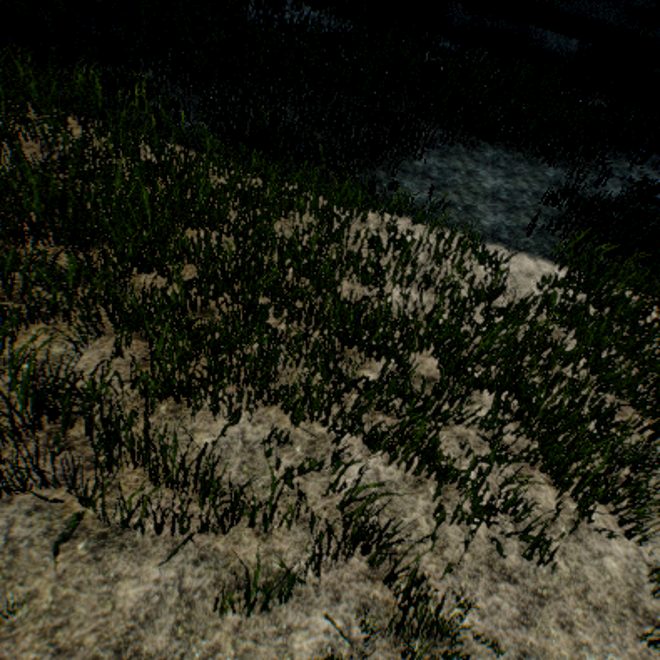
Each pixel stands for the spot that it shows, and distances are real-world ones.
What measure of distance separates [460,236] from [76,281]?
384 centimetres

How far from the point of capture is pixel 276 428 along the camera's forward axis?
3.71 metres

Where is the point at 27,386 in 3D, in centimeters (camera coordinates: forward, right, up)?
(365, -195, -35)

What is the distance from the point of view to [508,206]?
22.8 feet

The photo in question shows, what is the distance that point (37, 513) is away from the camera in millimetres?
3301

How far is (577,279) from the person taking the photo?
239 inches

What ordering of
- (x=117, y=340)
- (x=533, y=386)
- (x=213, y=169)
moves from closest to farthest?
(x=117, y=340), (x=533, y=386), (x=213, y=169)

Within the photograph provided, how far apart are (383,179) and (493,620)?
5.09 meters

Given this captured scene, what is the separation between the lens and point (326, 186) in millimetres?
6385

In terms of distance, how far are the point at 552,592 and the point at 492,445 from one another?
100cm

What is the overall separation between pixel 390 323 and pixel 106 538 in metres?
2.59

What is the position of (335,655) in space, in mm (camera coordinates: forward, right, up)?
(3061, 43, -1789)

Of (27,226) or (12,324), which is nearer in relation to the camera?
(12,324)

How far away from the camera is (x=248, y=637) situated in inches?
120

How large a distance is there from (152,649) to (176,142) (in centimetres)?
526

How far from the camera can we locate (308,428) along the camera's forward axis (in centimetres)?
402

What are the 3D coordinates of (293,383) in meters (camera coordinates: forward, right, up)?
(4.01, -0.25, -0.38)

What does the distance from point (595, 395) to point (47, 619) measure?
174 inches

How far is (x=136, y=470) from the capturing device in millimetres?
3581

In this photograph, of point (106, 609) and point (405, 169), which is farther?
point (405, 169)

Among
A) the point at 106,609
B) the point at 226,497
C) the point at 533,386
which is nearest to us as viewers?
the point at 106,609

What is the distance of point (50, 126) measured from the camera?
5641 mm

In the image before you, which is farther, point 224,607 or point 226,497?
point 226,497
